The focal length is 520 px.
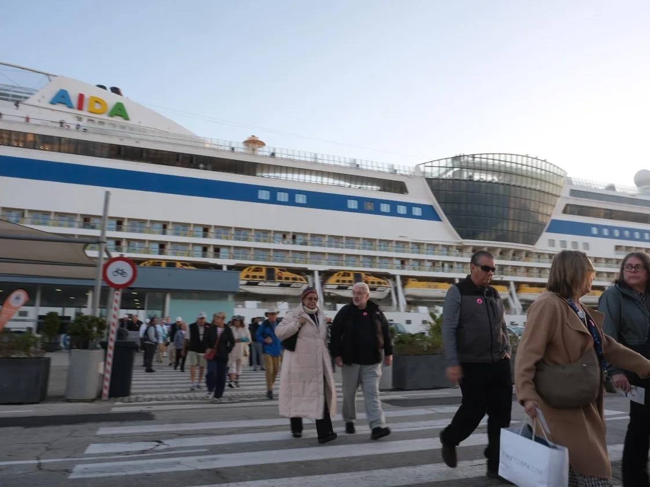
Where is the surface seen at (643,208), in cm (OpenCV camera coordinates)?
(3151, -347, 5097)

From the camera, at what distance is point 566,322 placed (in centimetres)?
274

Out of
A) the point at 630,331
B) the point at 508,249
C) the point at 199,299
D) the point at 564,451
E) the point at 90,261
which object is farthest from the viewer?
the point at 508,249

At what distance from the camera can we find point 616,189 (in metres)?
51.4

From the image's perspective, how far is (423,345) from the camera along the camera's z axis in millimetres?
10157

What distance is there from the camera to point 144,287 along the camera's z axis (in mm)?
26668

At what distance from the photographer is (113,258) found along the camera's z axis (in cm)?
897

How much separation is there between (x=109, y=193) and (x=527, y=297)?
1573 inches

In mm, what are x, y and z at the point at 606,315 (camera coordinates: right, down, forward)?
(1918, 489, 3514)

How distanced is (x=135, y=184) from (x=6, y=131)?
333 inches

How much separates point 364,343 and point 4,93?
138ft

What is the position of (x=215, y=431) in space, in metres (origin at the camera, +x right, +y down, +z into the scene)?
(-1.18, 2.03, 5.58)

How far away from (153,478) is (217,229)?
107 feet

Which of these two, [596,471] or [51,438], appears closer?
[596,471]

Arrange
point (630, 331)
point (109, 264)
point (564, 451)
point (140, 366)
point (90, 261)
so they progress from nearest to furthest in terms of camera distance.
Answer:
point (564, 451) < point (630, 331) < point (109, 264) < point (90, 261) < point (140, 366)

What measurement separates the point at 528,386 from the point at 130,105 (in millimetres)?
41054

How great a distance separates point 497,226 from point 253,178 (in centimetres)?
2162

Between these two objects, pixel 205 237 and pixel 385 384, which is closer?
pixel 385 384

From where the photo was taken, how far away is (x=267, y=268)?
35501 mm

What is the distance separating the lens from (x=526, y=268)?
147ft

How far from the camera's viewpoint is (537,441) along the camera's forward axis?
2523 millimetres

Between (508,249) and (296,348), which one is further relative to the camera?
(508,249)

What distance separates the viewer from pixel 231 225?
118 feet
